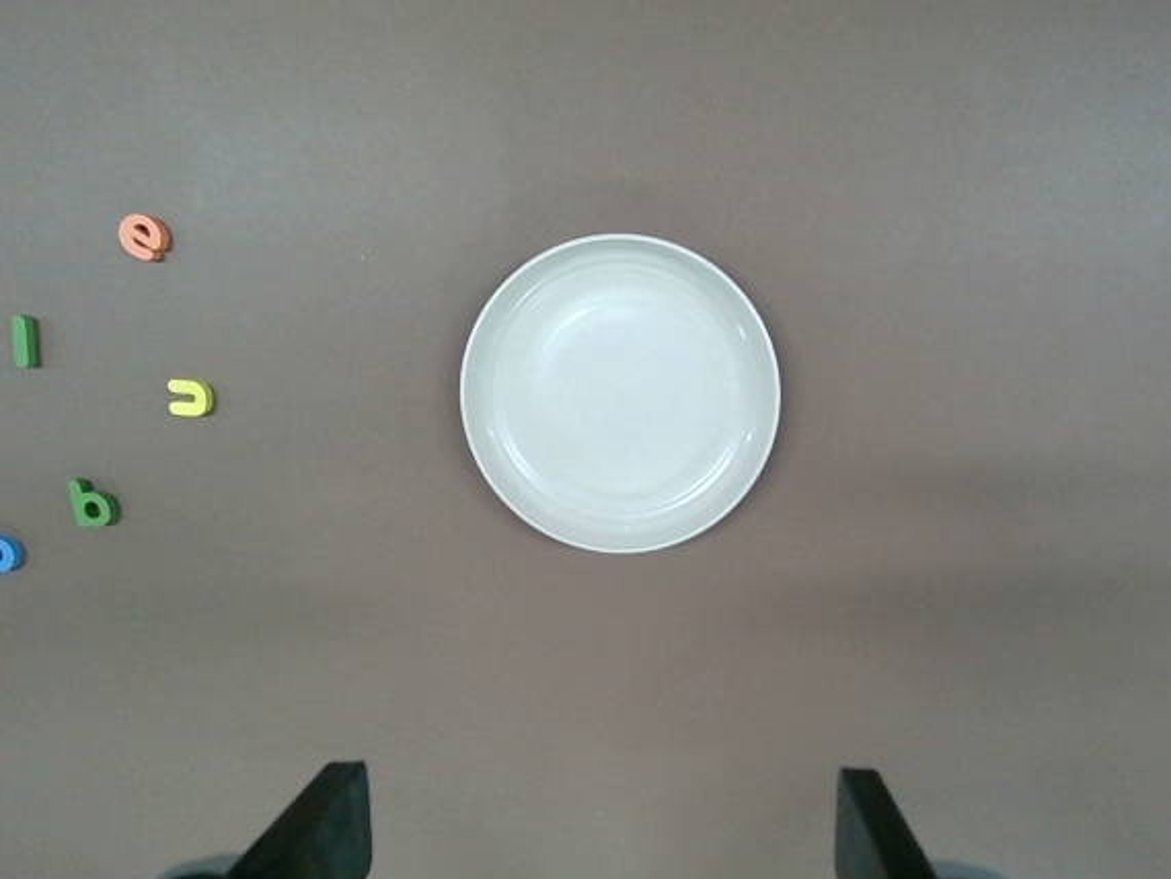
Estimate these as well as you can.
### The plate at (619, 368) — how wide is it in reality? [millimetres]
197 mm or so.

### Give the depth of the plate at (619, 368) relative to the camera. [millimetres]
Estimated at 506 mm.

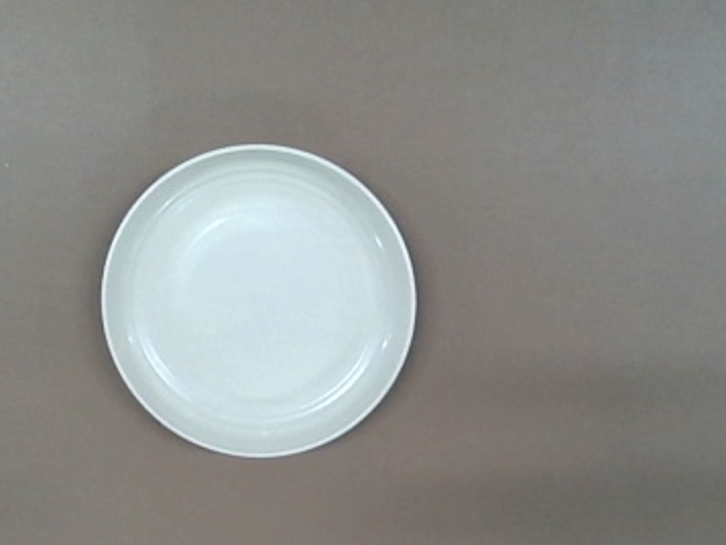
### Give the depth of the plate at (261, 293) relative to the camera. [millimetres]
Estimated at 513 mm.

